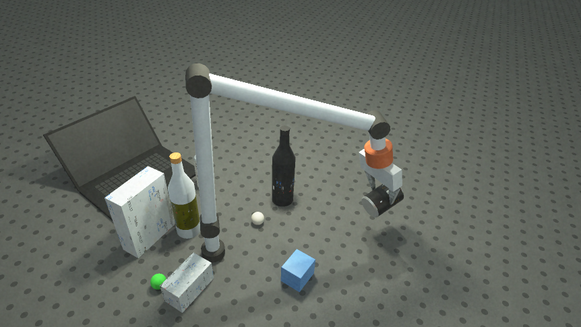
**Question:** What distance is point 132,274 from the camera at in cm? Round it. Reply in plain English.
**Answer:** The distance between the camera and point 132,274 comes out to 113 cm.

**Question:** What is the distance between the camera and point 524,96 in cm? Round it. Reply in plain English.
**Answer:** From the lens, point 524,96 is about 206 cm away.

**Question:** Distance of the box near 298,270 from the lens in cm? Round it. Reply in plain English.
**Answer:** Measured from the camera, the box near 298,270 is 108 cm away.

**Question:** Which one is closer to the lens, the ball near 157,280 or point 311,224, in this image? Reply in plain English.
**Answer:** Between the ball near 157,280 and point 311,224, the one more in the foreground is the ball near 157,280.

**Question:** Give the depth of the bottle near 183,200 relative to the camera. Answer in cm. Round it. Reply in plain English.
**Answer:** The distance between the camera and the bottle near 183,200 comes out to 113 cm.

**Question:** Of the two, point 154,280 and point 293,102, which one is farther back? Reply in plain English.
**Answer:** Comparing point 293,102 and point 154,280, the more distant object is point 154,280.

